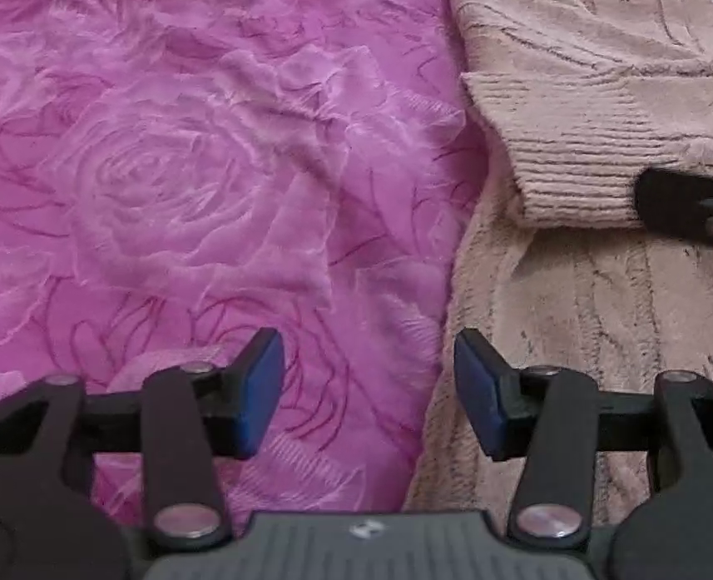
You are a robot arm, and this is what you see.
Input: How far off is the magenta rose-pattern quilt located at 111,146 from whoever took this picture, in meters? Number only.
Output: 0.23
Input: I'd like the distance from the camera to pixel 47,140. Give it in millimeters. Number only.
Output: 228
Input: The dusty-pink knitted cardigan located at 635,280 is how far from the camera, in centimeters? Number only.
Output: 21
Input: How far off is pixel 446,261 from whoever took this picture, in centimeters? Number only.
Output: 21
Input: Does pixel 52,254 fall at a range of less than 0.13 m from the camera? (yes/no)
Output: no
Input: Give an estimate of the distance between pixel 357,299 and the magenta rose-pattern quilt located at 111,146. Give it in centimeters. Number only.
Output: 12
